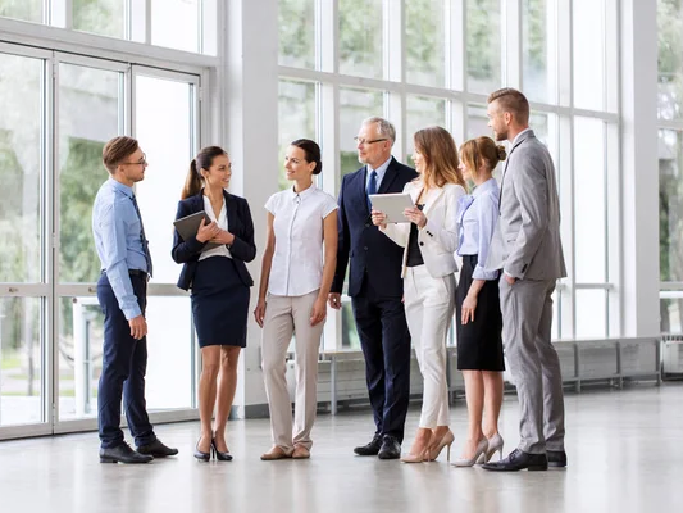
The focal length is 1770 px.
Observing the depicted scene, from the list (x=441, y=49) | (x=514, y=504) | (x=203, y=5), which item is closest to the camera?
(x=514, y=504)

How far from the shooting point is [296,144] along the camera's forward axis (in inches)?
362

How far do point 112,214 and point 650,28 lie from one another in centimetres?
1206

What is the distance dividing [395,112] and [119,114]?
12.9 feet

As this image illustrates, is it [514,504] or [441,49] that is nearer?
[514,504]

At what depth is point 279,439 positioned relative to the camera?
9129 mm

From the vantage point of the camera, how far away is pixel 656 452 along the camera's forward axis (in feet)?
31.9

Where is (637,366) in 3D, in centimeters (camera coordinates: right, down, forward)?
(319, 118, 1908)

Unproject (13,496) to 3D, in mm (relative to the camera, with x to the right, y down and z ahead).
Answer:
(-1396, 1023, 7531)

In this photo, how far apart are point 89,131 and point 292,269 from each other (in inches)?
141

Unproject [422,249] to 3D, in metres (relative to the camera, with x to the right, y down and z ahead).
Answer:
(0.40, -0.03, 8.76)

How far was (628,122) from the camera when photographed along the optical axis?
19424 millimetres

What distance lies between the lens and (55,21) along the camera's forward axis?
38.7 ft

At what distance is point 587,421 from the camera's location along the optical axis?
12.6 meters

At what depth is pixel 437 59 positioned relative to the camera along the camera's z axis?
16.7 metres

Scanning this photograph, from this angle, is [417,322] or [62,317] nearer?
[417,322]

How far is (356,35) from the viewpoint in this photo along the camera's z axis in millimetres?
15422

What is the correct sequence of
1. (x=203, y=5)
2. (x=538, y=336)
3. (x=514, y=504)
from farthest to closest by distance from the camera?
(x=203, y=5) > (x=538, y=336) > (x=514, y=504)

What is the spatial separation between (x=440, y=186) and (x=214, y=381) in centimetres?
151

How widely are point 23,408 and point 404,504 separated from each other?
16.6ft

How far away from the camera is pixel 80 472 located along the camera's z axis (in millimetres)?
8685

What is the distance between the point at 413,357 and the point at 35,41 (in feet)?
17.3
